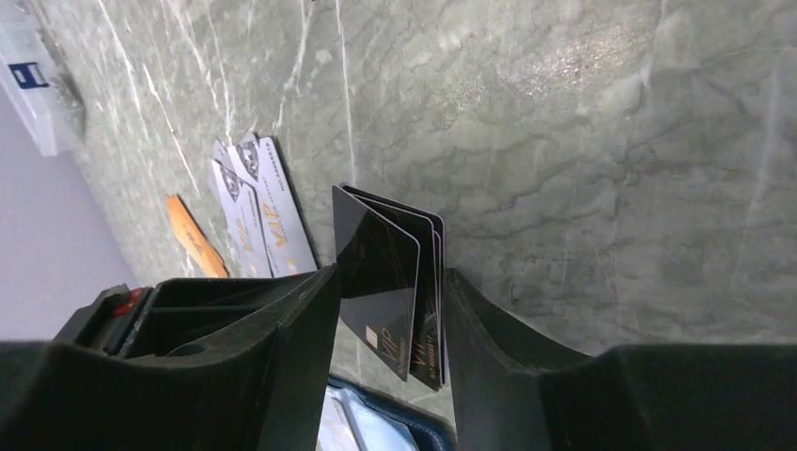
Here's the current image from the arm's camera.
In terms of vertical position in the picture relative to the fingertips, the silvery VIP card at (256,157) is further up.
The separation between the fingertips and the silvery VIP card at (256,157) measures 11 cm.
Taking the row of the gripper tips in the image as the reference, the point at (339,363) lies below it.
